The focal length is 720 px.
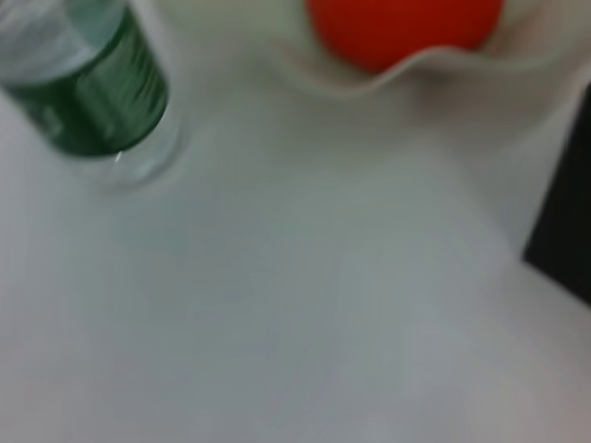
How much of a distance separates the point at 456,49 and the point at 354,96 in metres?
0.051

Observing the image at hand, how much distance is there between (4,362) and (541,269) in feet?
0.708

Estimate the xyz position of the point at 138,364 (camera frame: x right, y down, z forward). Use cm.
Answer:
(-6.2, 5.7, 28.3)

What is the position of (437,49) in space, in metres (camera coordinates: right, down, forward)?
(0.054, -0.066, 0.280)

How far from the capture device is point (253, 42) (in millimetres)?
350

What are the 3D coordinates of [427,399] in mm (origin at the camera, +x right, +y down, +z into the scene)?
(48, 65, 262)

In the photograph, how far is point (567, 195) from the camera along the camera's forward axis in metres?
0.233

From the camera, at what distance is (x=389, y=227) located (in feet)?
0.971

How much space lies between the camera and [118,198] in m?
0.320

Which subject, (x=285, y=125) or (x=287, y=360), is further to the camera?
(x=285, y=125)

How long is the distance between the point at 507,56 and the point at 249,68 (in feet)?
0.383

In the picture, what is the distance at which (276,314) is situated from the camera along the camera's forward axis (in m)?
0.285

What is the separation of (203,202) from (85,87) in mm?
76

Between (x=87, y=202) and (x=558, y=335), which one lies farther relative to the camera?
(x=87, y=202)

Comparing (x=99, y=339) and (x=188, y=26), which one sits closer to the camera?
(x=99, y=339)

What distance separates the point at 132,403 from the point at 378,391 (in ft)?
0.309

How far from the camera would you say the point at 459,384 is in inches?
10.37

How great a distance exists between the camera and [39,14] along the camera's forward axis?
0.234 metres

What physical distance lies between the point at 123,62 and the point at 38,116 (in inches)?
1.54

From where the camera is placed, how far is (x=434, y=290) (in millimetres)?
281

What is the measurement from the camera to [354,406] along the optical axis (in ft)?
0.867
